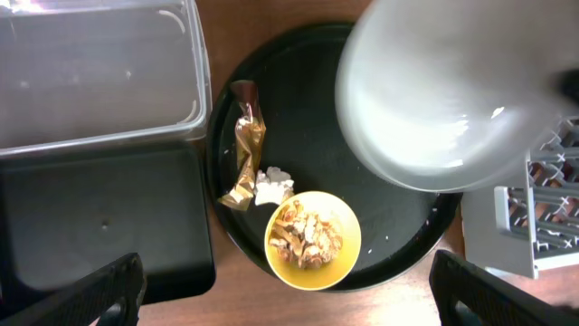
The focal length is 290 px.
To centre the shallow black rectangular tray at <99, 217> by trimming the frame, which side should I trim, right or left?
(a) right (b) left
(a) right
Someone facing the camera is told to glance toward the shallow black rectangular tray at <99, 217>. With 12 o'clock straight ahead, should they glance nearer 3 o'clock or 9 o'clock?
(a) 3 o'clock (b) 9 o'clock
(a) 3 o'clock
